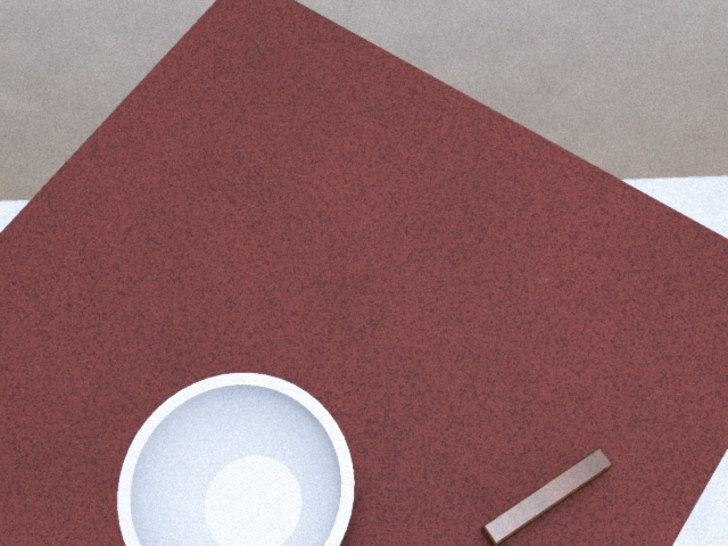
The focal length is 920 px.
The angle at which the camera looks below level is 67 degrees.
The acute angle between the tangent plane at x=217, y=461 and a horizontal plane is 52 degrees.
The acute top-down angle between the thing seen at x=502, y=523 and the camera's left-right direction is 32 degrees.
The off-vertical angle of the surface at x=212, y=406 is 20 degrees.
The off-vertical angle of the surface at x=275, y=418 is 28 degrees.
